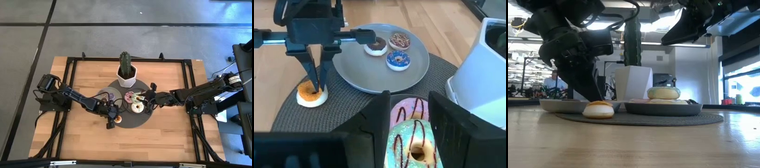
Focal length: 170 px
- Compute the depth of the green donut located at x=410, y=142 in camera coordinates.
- 20.2 centimeters
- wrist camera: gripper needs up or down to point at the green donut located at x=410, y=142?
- Down
